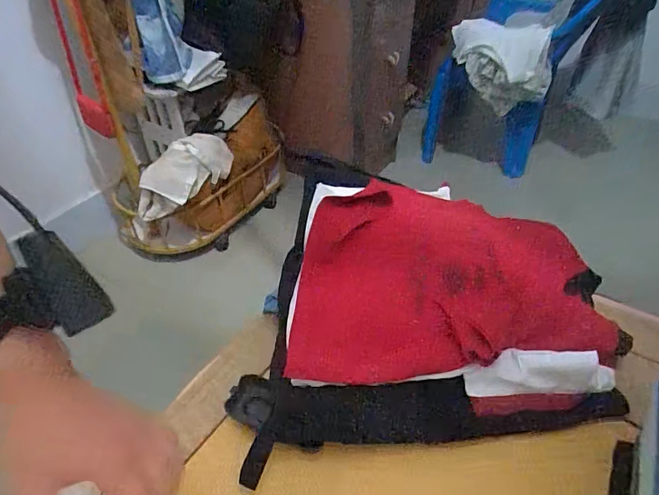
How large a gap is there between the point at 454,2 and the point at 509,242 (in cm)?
188.2

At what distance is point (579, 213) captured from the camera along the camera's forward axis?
2010 mm

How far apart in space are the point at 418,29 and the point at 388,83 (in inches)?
16.64

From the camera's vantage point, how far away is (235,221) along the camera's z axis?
144.0 centimetres

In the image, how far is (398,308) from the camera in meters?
0.52

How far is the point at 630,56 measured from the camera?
5.150 feet

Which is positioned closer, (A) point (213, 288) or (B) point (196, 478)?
(B) point (196, 478)

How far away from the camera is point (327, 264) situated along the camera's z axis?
0.56 metres

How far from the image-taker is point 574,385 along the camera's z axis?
46.2 centimetres

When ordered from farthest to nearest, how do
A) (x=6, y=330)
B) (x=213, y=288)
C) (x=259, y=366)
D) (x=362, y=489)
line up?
(x=213, y=288), (x=259, y=366), (x=362, y=489), (x=6, y=330)

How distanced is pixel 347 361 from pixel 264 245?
105.5cm

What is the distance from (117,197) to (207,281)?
0.37 meters

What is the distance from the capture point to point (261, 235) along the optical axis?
1.51 m

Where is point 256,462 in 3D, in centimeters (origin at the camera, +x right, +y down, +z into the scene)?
(-7.0, 20.8, 44.2)

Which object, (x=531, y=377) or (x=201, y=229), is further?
(x=201, y=229)

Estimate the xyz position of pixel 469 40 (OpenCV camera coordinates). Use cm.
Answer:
(43.0, -63.7, 141.0)

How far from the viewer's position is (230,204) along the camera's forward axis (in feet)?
4.59

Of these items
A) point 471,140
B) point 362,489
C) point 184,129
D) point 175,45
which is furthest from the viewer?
point 471,140

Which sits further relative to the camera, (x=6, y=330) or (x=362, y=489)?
(x=362, y=489)

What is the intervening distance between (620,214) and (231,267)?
5.338 feet

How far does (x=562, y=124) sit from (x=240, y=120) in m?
1.28

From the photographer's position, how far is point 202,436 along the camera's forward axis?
1.628ft

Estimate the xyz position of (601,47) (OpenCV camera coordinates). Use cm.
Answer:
(93.1, -68.4, 157.0)
